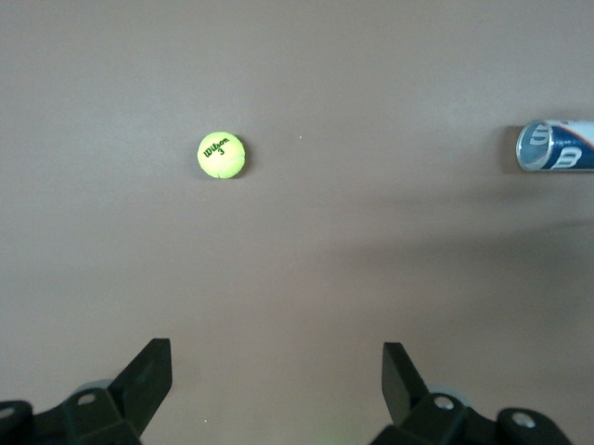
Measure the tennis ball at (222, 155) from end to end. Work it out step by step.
Real span ≈ 6.8 cm
Endpoints: (197, 155), (244, 155)
Span in the image = 244 - 197 = 47 px
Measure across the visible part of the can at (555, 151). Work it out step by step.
Real span ≈ 7.2 cm
Endpoints: (555, 120), (555, 170)
Span in the image = 170 - 120 = 50 px
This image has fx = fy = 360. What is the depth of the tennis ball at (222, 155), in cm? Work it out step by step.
Distance from the camera = focal length * real span / span in the image = 360 * 6.8 / 47 = 52.1 cm
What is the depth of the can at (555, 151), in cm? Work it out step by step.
Distance from the camera = focal length * real span / span in the image = 360 * 7.2 / 50 = 51.8 cm
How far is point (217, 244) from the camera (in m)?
0.592
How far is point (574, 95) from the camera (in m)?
0.563
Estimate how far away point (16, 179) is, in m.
0.569
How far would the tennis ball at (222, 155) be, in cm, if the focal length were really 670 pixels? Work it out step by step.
Distance from the camera = focal length * real span / span in the image = 670 * 6.8 / 47 = 96.9 cm
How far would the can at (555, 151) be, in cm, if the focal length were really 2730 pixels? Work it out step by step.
Distance from the camera = focal length * real span / span in the image = 2730 * 7.2 / 50 = 393.1 cm
